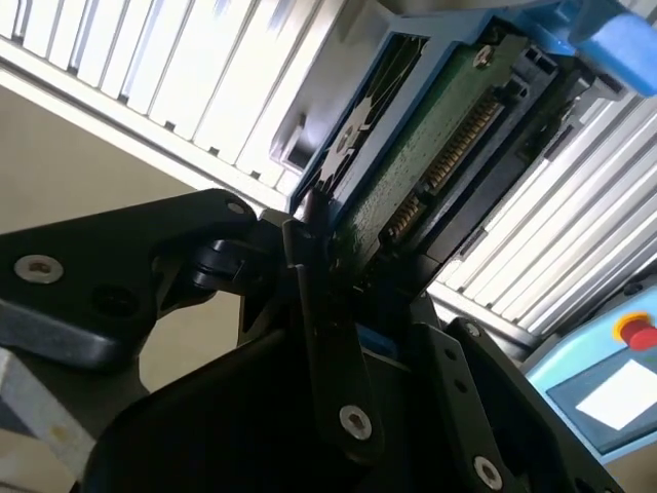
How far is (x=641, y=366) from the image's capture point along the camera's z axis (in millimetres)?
429

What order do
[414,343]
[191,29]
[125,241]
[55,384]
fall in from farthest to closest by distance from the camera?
[191,29] → [414,343] → [125,241] → [55,384]

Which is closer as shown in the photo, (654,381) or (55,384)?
(55,384)

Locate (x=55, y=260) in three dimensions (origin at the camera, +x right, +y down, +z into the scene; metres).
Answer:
(-0.047, 0.003, 0.070)

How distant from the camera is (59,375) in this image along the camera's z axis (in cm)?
6.2

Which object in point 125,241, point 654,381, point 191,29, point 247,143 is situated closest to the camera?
point 125,241

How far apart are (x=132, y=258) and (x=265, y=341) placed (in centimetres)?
3.1

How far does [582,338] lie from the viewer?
0.398 m

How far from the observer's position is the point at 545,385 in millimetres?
428

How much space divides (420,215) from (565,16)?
5.3 centimetres

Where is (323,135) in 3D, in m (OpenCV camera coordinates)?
(-0.002, -0.089, 0.329)

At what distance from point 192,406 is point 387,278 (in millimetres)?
64

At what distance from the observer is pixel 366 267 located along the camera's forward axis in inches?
4.42

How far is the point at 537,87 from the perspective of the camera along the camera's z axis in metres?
0.091

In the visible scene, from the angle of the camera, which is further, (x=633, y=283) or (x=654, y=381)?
(x=654, y=381)

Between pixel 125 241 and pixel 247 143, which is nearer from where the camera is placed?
pixel 125 241

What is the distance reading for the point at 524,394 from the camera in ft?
0.317

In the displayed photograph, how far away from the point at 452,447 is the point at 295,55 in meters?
0.304

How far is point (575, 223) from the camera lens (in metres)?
0.377

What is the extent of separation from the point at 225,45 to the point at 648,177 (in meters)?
0.375

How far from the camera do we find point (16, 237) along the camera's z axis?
7.0 cm

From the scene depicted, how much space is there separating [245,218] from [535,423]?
8.6cm

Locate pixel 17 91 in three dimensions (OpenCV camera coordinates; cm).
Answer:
(-25.0, -12.4, 32.5)
